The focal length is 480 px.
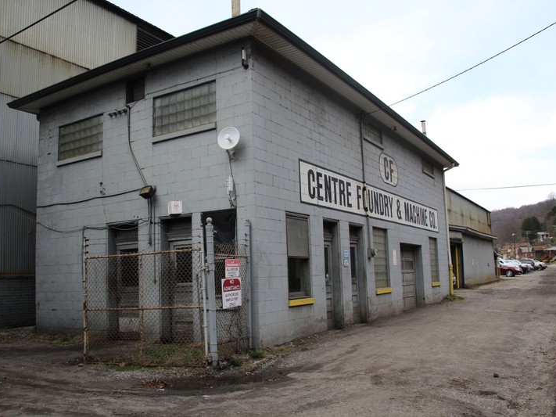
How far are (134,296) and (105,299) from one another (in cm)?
78

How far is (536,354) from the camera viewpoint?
27.9 ft

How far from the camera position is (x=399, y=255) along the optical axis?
15.6 metres

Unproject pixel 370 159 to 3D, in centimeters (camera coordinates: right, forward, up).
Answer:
(274, 1440, 146)

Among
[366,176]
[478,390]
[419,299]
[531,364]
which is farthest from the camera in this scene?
[419,299]

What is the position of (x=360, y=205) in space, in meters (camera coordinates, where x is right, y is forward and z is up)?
(2.25, 13.26, 0.09)

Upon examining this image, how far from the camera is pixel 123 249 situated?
11.4 m

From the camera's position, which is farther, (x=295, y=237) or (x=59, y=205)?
(x=59, y=205)

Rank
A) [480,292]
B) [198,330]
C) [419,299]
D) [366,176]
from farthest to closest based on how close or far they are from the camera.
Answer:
[480,292] > [419,299] > [366,176] > [198,330]

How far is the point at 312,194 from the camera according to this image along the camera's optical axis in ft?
36.4

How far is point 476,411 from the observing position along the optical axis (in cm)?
556

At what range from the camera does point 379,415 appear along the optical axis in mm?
5347

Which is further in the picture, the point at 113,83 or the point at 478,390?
the point at 113,83

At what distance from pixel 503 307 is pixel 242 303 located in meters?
10.2

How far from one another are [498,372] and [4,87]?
15670mm

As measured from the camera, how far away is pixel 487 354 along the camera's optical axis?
847cm

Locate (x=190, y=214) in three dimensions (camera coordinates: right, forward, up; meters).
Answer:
(-1.82, 10.08, -0.13)

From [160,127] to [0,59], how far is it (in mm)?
8062

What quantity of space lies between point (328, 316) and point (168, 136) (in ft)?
18.3

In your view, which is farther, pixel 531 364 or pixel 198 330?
pixel 198 330

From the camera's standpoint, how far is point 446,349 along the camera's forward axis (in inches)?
352

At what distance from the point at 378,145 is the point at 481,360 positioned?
833cm

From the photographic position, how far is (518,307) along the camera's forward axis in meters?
15.5
